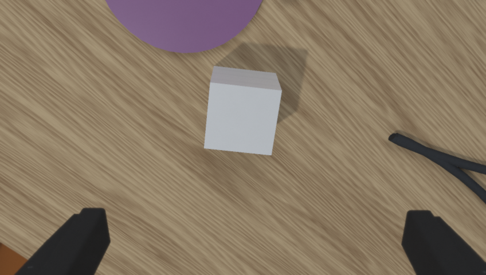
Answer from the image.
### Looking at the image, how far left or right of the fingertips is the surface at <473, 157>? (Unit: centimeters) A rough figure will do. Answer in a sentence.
With respect to the gripper tips, the lateral displacement of the surface at <473, 157> is 15 cm right.

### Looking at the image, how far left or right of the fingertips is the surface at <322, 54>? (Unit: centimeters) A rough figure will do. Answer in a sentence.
With respect to the gripper tips, the lateral displacement of the surface at <322, 54> is 4 cm right.

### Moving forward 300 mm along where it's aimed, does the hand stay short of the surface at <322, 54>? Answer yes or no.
No.

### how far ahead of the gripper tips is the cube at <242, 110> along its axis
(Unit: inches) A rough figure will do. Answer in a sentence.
The remaining forward travel before the fingers are even with the cube at <242, 110> is 4 in.

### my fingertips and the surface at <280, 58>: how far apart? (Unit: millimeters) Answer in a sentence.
The Euclidean distance from the gripper fingertips to the surface at <280, 58> is 157 mm.

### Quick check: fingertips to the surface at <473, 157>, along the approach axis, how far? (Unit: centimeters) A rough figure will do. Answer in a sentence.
The gripper's remaining advance to be level with the surface at <473, 157> is 16 cm.

